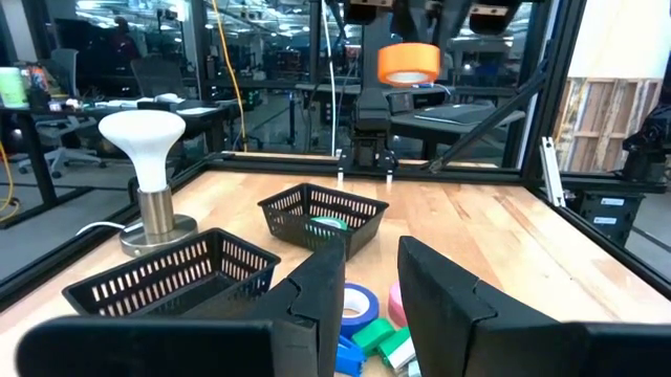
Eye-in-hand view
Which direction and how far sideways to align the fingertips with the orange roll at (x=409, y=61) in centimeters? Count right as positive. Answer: 5.7
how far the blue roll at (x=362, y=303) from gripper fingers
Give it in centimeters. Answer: 25.3
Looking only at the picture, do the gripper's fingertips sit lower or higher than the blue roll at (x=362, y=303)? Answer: higher
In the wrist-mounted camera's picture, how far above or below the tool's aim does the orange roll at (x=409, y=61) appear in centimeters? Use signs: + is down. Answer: -6.3
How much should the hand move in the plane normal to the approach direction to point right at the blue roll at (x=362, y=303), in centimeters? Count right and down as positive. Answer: [1.3, 16.8]
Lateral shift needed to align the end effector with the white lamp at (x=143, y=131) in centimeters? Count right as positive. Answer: -24.1
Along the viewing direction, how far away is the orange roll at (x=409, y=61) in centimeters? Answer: 32.7
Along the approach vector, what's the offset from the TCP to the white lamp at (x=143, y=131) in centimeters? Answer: 30.0
